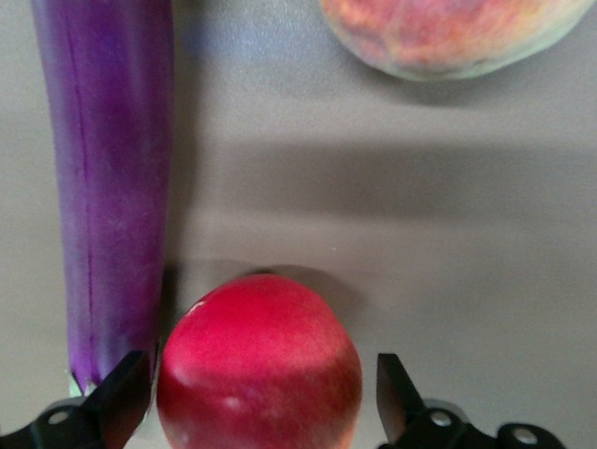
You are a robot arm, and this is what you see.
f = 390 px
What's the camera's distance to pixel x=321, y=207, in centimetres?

16.4

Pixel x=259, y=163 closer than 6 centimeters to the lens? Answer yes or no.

no

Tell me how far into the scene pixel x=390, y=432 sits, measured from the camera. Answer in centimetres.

12.8

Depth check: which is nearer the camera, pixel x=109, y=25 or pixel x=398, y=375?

pixel x=109, y=25

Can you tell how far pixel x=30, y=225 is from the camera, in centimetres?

17.9

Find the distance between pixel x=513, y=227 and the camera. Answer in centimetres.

15.9

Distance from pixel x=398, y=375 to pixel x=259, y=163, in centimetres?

9.4

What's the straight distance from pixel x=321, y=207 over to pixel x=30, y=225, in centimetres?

13.5

